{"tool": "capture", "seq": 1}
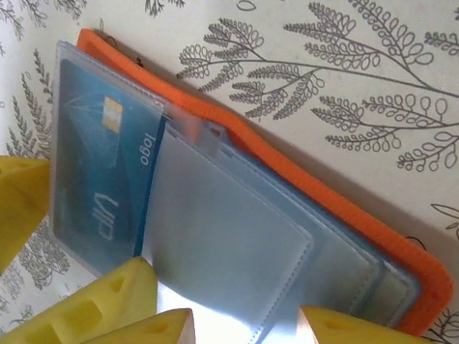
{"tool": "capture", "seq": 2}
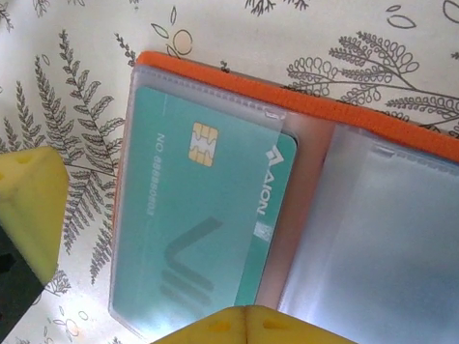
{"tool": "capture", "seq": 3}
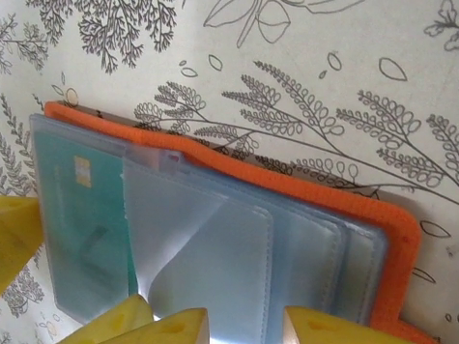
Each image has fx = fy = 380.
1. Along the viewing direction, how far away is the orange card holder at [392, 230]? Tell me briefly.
The orange card holder at [392, 230] sits about 8.6 cm away.
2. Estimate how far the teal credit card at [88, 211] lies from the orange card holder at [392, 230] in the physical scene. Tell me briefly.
About 10.6 cm.
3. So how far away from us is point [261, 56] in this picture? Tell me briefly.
The camera is 9.8 cm from point [261, 56].
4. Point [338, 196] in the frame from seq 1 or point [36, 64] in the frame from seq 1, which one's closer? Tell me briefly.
Point [338, 196] in the frame from seq 1, it seems.
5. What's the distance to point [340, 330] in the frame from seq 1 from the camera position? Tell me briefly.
Close to 7.5 cm.
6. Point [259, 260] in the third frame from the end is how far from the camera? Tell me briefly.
Its depth is about 10.5 cm.
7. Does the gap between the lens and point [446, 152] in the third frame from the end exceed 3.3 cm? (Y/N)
Y
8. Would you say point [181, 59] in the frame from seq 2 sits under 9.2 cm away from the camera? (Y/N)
N
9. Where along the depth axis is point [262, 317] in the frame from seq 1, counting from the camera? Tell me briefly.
10.9 cm or so.
